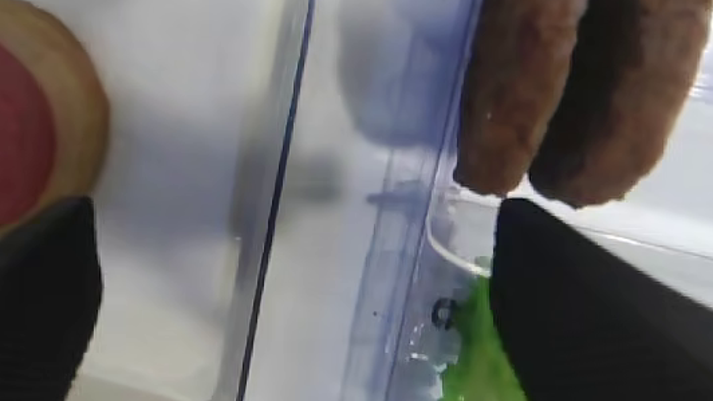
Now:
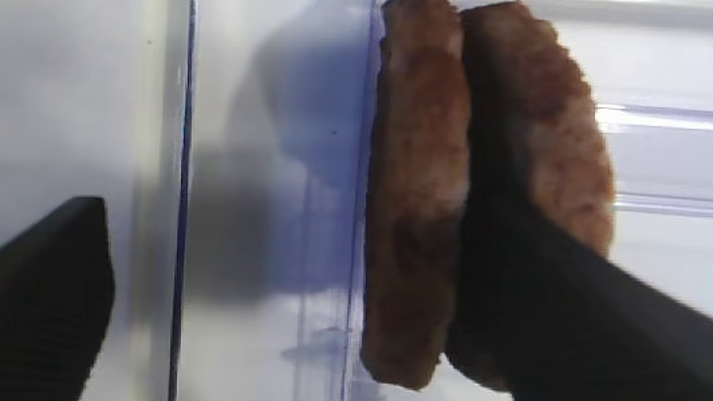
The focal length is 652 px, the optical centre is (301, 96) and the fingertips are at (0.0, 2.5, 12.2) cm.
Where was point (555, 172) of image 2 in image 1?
out of view
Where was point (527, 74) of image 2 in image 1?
out of view
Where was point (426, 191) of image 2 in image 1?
out of view
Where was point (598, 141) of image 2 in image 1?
out of view
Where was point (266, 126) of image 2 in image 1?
out of view
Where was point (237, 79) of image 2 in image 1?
out of view
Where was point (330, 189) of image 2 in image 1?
[432, 52]
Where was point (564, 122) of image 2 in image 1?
out of view
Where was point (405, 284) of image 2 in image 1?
[520, 74]
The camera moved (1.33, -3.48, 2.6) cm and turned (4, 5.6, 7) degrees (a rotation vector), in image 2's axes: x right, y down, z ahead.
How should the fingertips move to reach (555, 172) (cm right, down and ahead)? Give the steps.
Match in image 1: out of view, so can't triangulate
Depth by eye ≈ 11.5 cm
Right of the camera = (x − centre x) × depth / focal length = (555 − 301) × 11.5 / 652 = 4.5 cm
Down from the camera = (y − centre y) × depth / focal length = (172 − 96) × 11.5 / 652 = 1.3 cm
From the fingertips = (right, down, depth) − fingertips = (4.5, 1.3, 11.5) − (0.0, 2.5, 12.2) = (4.5, -1.2, -0.7) cm
Would the fingertips close on that exact spot? maybe
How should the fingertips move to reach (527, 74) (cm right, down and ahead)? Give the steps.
Match in image 1: out of view, so can't triangulate
Depth by eye ≈ 12.7 cm
Right of the camera = (x − centre x) × depth / focal length = (527 − 301) × 12.7 / 652 = 4.4 cm
Down from the camera = (y − centre y) × depth / focal length = (74 − 96) × 12.7 / 652 = -0.4 cm
From the fingertips = (right, down, depth) − fingertips = (4.4, -0.4, 12.7) − (0.0, 2.5, 12.2) = (4.4, -2.9, 0.5) cm
Would the fingertips close on that exact spot? no
